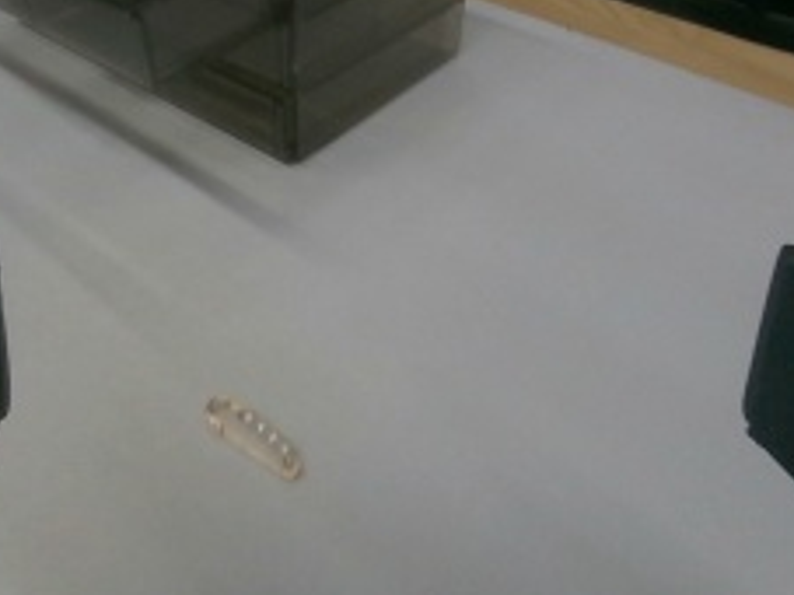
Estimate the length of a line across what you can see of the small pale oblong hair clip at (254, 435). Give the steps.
Actual size ≈ 3.9 cm
Endpoints: (204, 404), (302, 465)
Apparent size = √((302 - 204)² + (465 - 404)²) = 115 px
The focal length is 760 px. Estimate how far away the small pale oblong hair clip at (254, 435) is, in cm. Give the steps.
Distance = focal length × actual size / apparent size = 760 × 3.9 / 115 = 25.8 cm
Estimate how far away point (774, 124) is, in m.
0.368
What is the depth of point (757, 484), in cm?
22.7
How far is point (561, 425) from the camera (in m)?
0.244
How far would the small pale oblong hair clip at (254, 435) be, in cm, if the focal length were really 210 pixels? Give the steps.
Distance = focal length × actual size / apparent size = 210 × 3.9 / 115 = 7.1 cm
